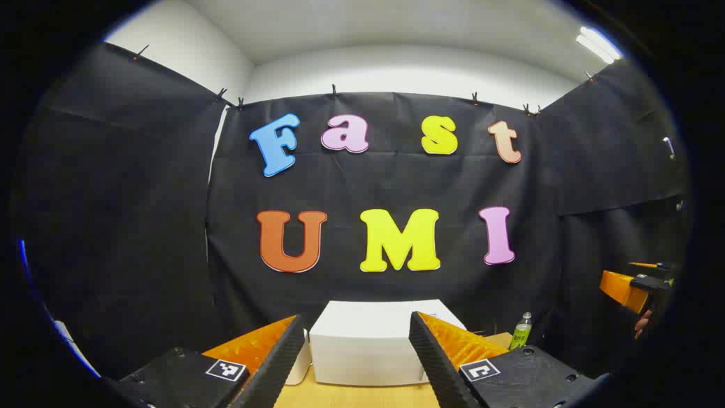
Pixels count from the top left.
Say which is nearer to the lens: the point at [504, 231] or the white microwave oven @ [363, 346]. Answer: the white microwave oven @ [363, 346]
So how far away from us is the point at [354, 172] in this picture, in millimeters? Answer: 946 mm, roughly.
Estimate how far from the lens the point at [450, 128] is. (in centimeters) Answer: 99.2 cm or so.
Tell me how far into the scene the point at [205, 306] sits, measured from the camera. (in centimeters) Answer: The camera is 70.2 cm from the point at [205, 306].
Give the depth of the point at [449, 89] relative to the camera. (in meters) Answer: The depth is 1.045 m.
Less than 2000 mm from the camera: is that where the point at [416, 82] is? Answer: yes
